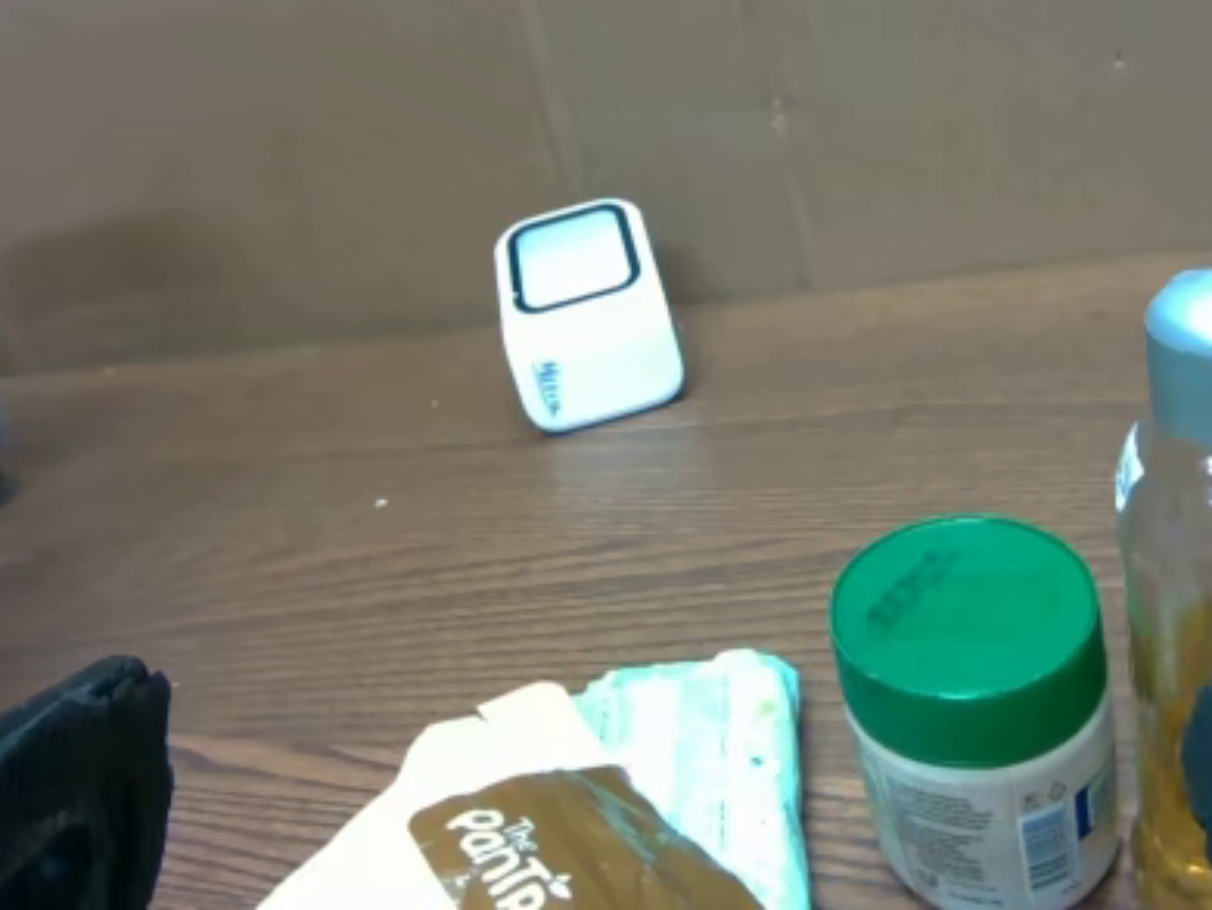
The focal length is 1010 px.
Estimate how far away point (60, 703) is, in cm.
8.0
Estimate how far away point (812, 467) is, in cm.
46.6
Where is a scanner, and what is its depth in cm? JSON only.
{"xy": [585, 315], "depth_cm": 53.7}
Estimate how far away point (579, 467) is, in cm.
51.6
